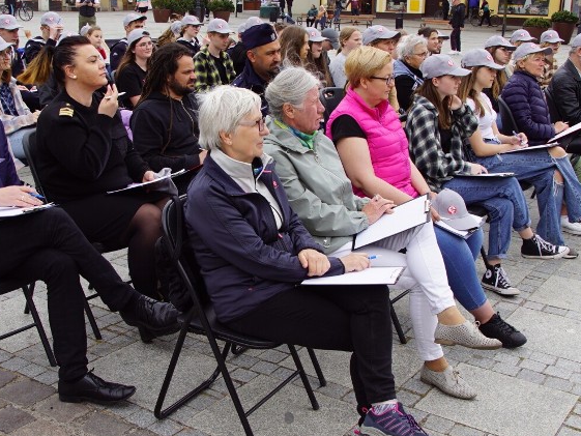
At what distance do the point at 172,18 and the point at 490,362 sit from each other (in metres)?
18.3

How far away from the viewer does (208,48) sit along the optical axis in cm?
770

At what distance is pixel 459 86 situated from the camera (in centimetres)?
561

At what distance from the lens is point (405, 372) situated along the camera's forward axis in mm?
4081

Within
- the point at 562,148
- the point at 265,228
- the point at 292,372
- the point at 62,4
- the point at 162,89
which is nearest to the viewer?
the point at 265,228

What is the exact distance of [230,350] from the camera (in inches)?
167

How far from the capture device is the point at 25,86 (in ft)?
27.6

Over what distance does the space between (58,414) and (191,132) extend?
2.10 metres

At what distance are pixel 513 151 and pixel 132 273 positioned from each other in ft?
10.5

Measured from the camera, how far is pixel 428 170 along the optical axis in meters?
5.18

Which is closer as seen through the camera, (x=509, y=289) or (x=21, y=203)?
(x=21, y=203)

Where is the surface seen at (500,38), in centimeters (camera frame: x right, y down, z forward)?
(203, -174, 773)

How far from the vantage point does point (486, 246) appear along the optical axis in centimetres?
611

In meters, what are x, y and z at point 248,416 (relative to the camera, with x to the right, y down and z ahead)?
(-0.19, 0.90, 3.59)

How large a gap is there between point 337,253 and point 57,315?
1.34m

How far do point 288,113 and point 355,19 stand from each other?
39198 millimetres

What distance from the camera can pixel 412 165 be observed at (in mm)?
4763

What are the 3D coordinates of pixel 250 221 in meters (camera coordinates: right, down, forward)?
(-0.17, 0.01, 3.33)

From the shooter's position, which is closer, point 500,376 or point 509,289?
point 500,376

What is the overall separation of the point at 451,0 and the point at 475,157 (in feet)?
123

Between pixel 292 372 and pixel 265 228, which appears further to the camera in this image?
pixel 292 372

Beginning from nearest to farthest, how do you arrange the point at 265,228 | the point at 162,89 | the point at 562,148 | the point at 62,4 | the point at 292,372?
the point at 265,228 < the point at 292,372 < the point at 162,89 < the point at 562,148 < the point at 62,4

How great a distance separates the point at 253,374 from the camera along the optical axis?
4015 millimetres
